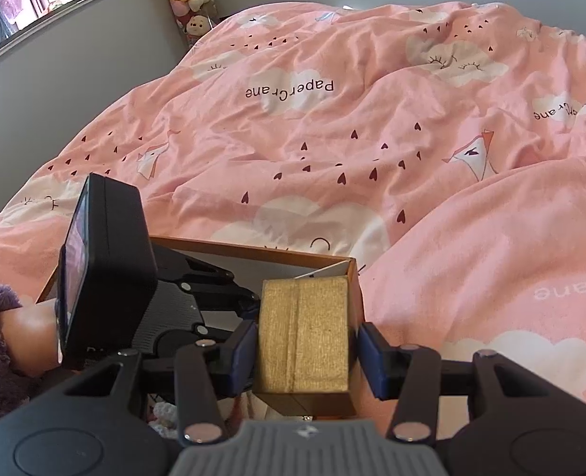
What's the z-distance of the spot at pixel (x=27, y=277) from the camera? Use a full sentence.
Measured from the camera, the spot at pixel (x=27, y=277) is 0.417 metres away.
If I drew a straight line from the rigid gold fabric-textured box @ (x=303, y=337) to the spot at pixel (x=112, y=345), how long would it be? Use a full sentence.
The direct distance between the rigid gold fabric-textured box @ (x=303, y=337) and the spot at pixel (x=112, y=345) works out to 0.099 metres.
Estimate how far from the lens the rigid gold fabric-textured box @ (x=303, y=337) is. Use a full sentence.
Looking through the camera, the rigid gold fabric-textured box @ (x=303, y=337) is about 0.124 metres away.
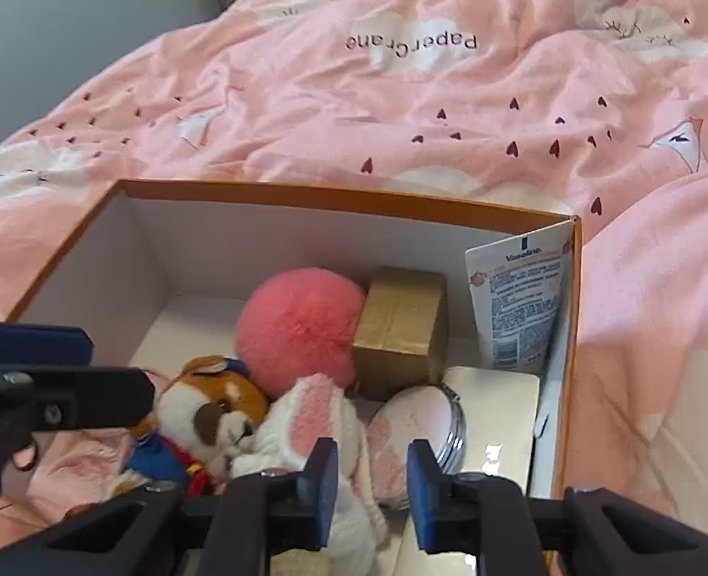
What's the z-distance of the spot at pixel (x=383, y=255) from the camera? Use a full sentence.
Measured from the camera, the spot at pixel (x=383, y=255) is 0.309 metres away.
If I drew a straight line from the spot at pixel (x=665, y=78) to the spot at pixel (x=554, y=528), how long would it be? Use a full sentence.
The direct distance between the spot at pixel (x=665, y=78) and the spot at pixel (x=554, y=528) works out to 0.655 metres.
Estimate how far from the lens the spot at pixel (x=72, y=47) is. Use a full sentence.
Looking through the camera, the spot at pixel (x=72, y=47) is about 1.490 metres away.
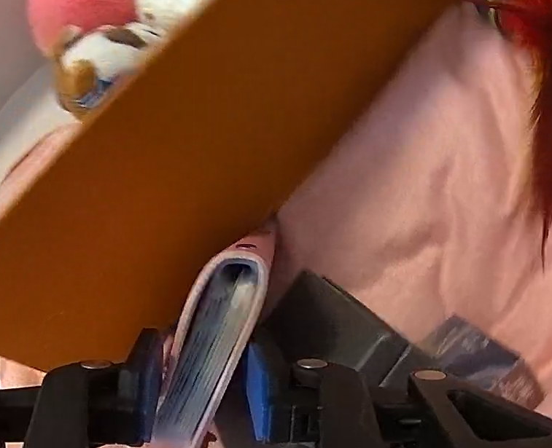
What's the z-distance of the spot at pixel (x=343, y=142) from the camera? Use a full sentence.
Measured from the camera, the spot at pixel (x=343, y=142) is 0.257 metres away.
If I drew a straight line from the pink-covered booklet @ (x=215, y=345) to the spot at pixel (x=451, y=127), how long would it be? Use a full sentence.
The direct distance between the pink-covered booklet @ (x=215, y=345) and the spot at pixel (x=451, y=127) works out to 0.156 metres.
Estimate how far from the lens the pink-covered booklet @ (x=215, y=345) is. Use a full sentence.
Looking through the camera, the pink-covered booklet @ (x=215, y=345) is about 0.141 metres away.
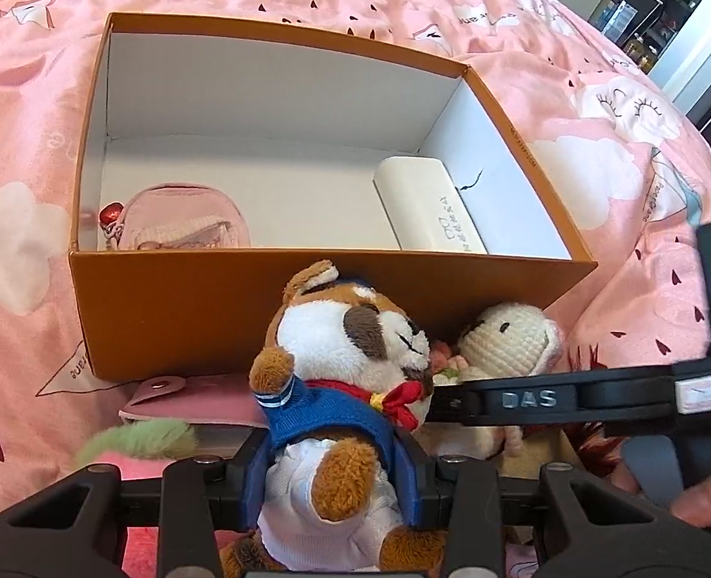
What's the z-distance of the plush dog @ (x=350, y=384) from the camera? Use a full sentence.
Measured from the camera, the plush dog @ (x=350, y=384) is 0.149 metres away.
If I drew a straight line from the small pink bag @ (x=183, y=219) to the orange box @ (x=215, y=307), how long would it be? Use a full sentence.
The direct distance between the small pink bag @ (x=183, y=219) and the orange box @ (x=215, y=307) works out to 0.095 metres.
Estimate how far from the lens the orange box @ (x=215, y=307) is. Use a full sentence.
Looking through the camera, the orange box @ (x=215, y=307) is about 0.212 metres away.
